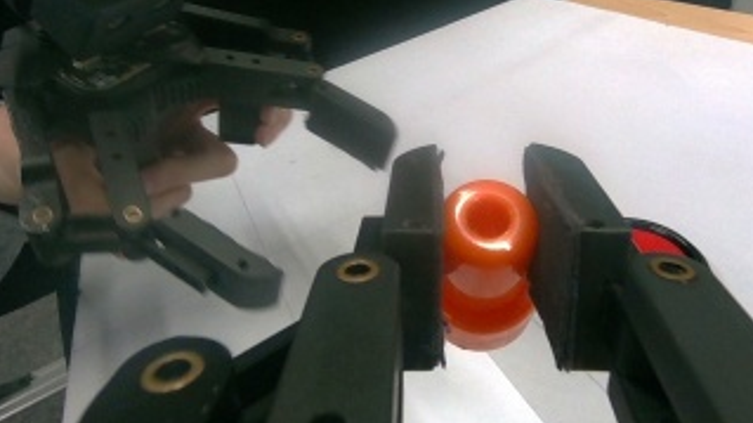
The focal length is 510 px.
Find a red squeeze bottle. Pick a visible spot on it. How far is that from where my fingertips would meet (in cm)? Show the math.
Where the fingertips would meet: at (478, 199), depth ≈ 11.2 cm
Red squeeze bottle: at (489, 237), depth ≈ 9.2 cm
Ahead = object depth - fingertip depth = 9.2 - 11.2 = -2.0 cm
Right of the fingertips ≈ 0.0 cm
Down from the fingertips ≈ 0.5 cm
Total distance = sqrt(ahead^2 + right^2 + down^2) = sqrt((-2.0)^2 + 0.0^2 + 0.5^2) = 2.1 cm
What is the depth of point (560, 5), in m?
0.552
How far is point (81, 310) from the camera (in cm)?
29.3
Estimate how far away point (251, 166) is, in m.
0.394
